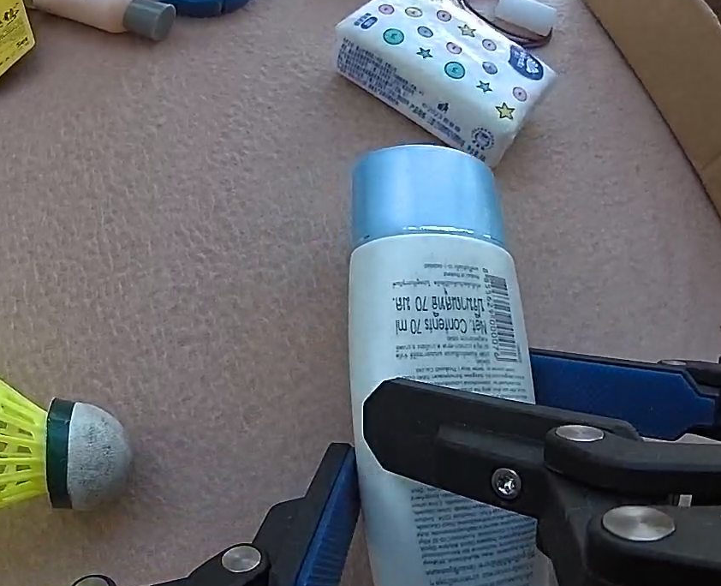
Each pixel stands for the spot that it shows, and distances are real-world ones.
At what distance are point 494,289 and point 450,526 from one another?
5.6cm

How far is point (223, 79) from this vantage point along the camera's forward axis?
7.33 inches

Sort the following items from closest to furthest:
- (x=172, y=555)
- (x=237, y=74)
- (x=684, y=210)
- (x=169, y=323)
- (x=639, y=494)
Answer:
(x=639, y=494) < (x=172, y=555) < (x=169, y=323) < (x=237, y=74) < (x=684, y=210)

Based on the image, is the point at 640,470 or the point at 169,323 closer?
the point at 640,470

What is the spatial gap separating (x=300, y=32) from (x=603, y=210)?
148 mm

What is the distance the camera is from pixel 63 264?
0.147 metres

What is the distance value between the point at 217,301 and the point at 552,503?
116 millimetres

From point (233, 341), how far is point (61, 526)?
0.245ft

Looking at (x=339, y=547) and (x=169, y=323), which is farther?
(x=169, y=323)

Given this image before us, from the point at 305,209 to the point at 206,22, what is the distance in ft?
0.340

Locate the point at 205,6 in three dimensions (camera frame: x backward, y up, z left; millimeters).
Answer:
(-192, 119, 70)

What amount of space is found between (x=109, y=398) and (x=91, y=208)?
0.062 meters

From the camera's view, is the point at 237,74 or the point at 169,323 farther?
the point at 237,74

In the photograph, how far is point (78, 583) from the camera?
0.231 ft

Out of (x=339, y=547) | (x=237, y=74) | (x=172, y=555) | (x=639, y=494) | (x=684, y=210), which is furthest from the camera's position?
(x=684, y=210)

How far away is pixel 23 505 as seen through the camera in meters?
0.118

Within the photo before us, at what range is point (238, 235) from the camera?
0.163 metres

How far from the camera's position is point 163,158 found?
0.168 m

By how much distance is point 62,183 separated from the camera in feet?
0.515

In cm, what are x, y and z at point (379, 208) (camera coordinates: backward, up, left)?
(-13.1, 2.1, -0.5)

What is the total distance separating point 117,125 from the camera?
0.170 meters

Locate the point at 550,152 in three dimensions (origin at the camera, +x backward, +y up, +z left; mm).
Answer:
(-206, 60, -78)

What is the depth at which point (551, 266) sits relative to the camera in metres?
0.183
